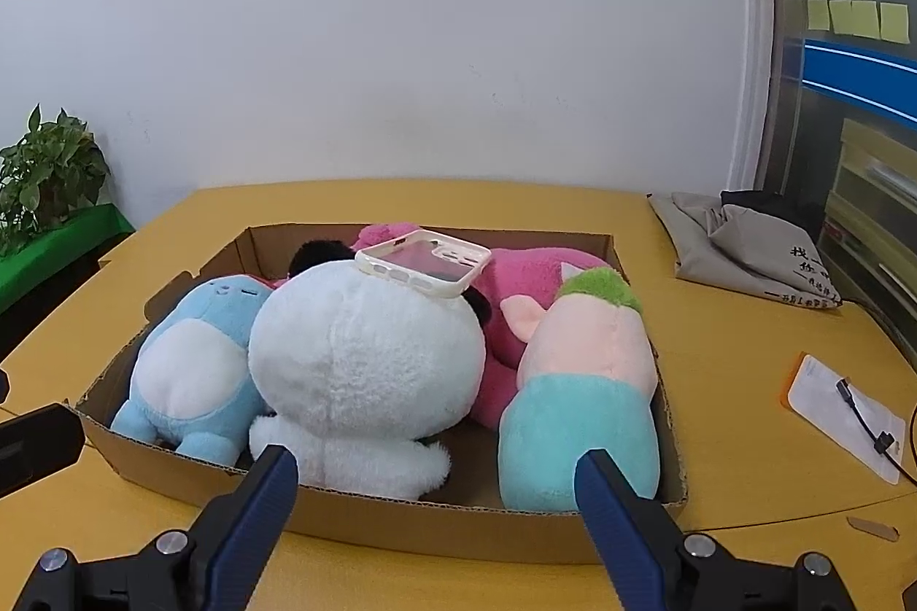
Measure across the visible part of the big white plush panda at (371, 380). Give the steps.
Actual size ≈ 15.4 cm
Edges: (250, 338), (466, 413)
Size in pixels = √((466 − 250)² + (413 − 338)²) = 229 px
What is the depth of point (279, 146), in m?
0.96
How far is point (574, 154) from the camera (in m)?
0.89
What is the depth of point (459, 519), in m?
0.23
